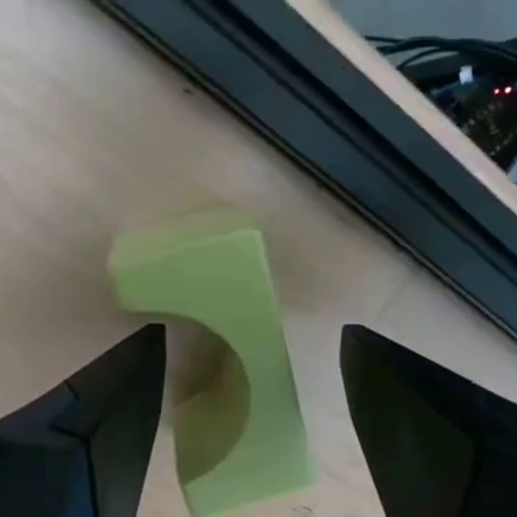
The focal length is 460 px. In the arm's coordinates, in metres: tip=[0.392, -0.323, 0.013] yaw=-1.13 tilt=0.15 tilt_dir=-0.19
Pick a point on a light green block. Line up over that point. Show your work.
Light green block: pixel (188, 267)
Spot straight below the gripper: (253, 339)
Error right in the picture ≈ -0.016 m
Error up in the picture ≈ 0.020 m
Picture right, in the arm's axes = (cos(yaw), sin(yaw)) = (cos(-1.13), sin(-1.13)) = (0.427, -0.904)
Picture up, in the arm's axes = (-sin(yaw), cos(yaw)) = (0.904, 0.427)
Move = error right · picture right + error up · picture up = -0.016 · (0.427, -0.904) + 0.020 · (0.904, 0.427) = (0.011, 0.023) m
New position = tip + move = (0.392, -0.323) + (0.011, 0.023) = (0.403, -0.300) m
Length of the move = √(0.011² + 0.023²) = 0.025 m
Lined up before the move (within 0.02 m)? 0.025 ≥ 0.02, so no
